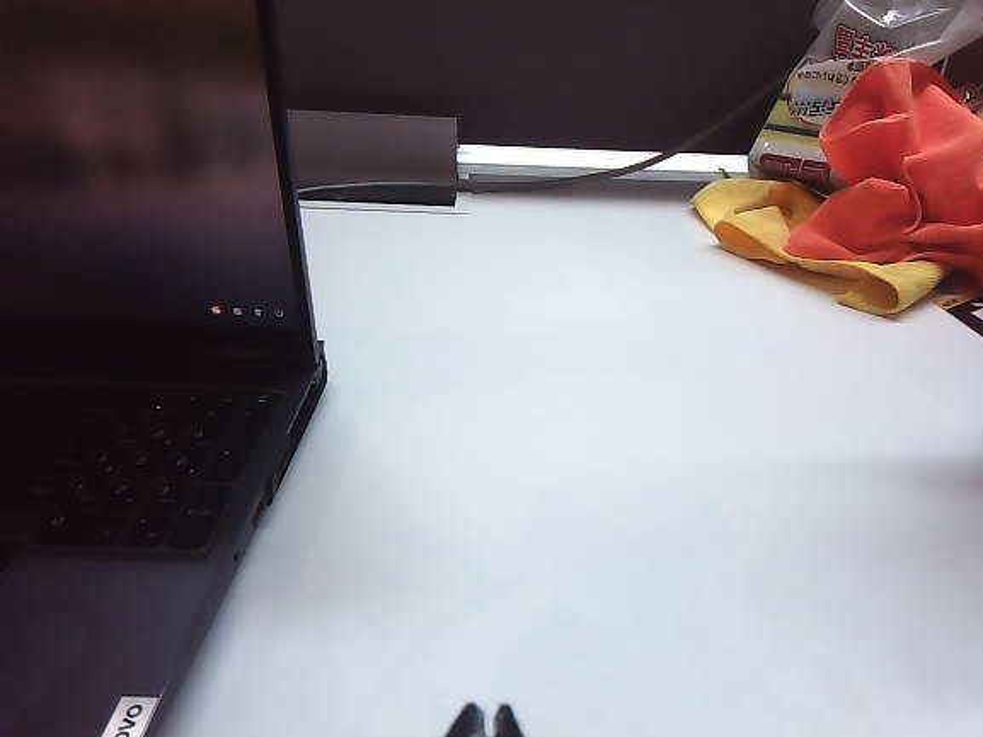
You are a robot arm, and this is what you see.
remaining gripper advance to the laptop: 26.6cm
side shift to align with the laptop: 18.5cm to the left
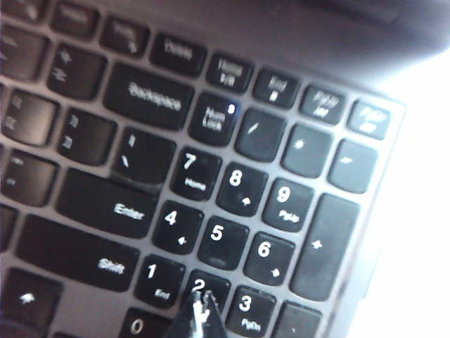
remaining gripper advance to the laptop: 2.8cm
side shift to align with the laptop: 0.1cm to the left
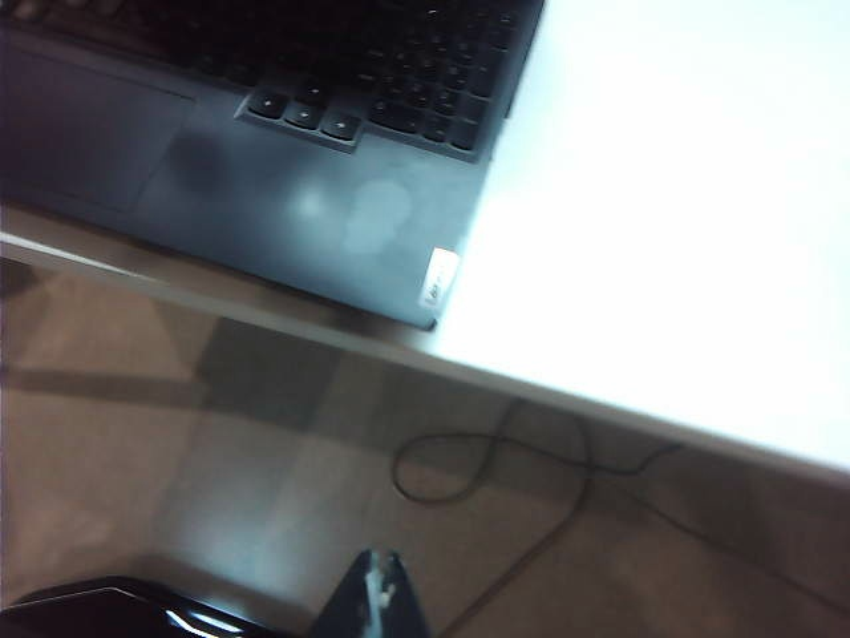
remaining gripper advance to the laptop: 25.1cm
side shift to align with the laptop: 6.5cm to the left
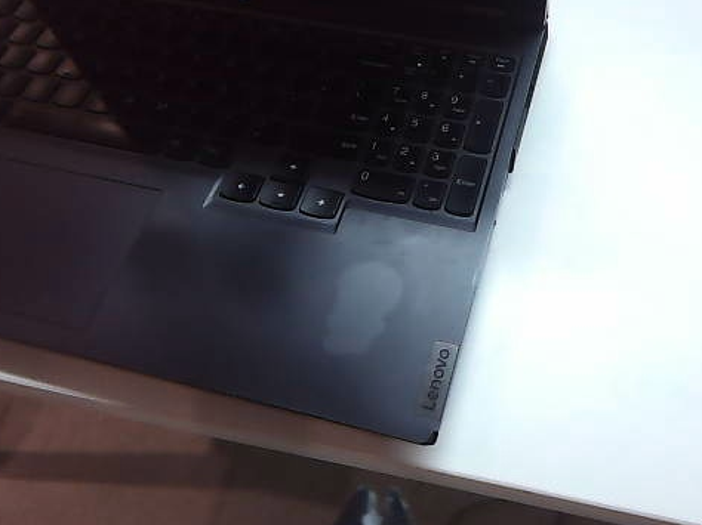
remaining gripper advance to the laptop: 27.8cm
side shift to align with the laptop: 10.0cm to the left
